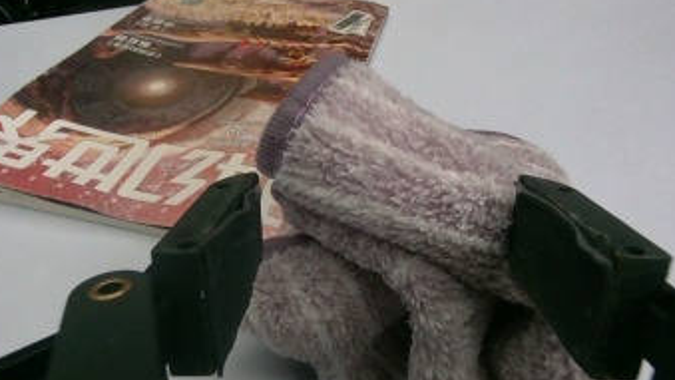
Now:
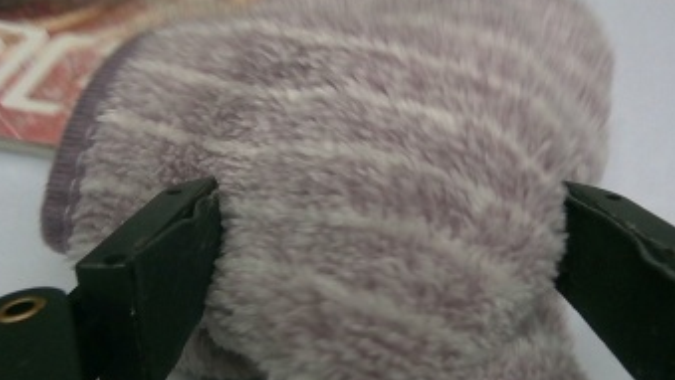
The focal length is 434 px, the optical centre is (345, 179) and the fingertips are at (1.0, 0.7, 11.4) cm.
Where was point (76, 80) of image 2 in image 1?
[169, 178]
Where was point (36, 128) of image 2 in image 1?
[143, 212]
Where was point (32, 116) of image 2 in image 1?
[140, 204]
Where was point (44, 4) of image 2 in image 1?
[147, 122]
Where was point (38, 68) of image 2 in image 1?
[144, 169]
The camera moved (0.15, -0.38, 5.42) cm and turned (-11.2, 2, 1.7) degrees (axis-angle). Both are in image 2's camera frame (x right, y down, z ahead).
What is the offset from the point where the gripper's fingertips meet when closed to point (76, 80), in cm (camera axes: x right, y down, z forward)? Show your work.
Same point in image 1: (169, 178)
Lens distortion: small
With the camera's turn undone = (169, 178) rotated by (11.2, -2, -1.7) degrees = (146, 97)
Parallax in x = 146 - 76 = 70 px
Pixels from centre = 146 - 345 = -199 px
Depth = (focal length × move right - pixels from centre × move ahead) / parallax = (434 × 0.15 - (-199) × 5.42) / 70 = (65.1 - (-1078.58)) / 70 = 1143.68 / 70 = 16.3 cm
Right of the camera = (x - centre x) × depth / focal length = (76 - 345) × 16.3 / 434 = -10.1 cm
Down from the camera = (y - centre y) × depth / focal length = (80 - 179) × 16.3 / 434 = -3.7 cm
Offset = (right, down, depth) - fingertips = (-10.1, -3.7, 16.3) - (1.0, 0.7, 11.4) = (-11.1, -4.4, 4.9) cm
Between the fingers? no
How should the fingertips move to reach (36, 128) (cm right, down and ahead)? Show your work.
Same point in image 1: (143, 212)
Lens distortion: small
With the camera's turn undone = (143, 212) rotated by (11.2, -2, -1.7) degrees = (123, 133)
Parallax in x = 123 - 36 = 87 px
Pixels from centre = 123 - 345 = -222 px
Depth = (focal length × move right - pixels from centre × move ahead) / parallax = (434 × 0.15 - (-222) × 5.42) / 87 = (65.1 - (-1203.24)) / 87 = 1268.34 / 87 = 14.6 cm
Right of the camera = (x - centre x) × depth / focal length = (36 - 345) × 14.6 / 434 = -10.4 cm
Down from the camera = (y - centre y) × depth / focal length = (128 - 179) × 14.6 / 434 = -1.7 cm
Offset = (right, down, depth) - fingertips = (-10.4, -1.7, 14.6) - (1.0, 0.7, 11.4) = (-11.4, -2.4, 3.2) cm
Between the fingers? no
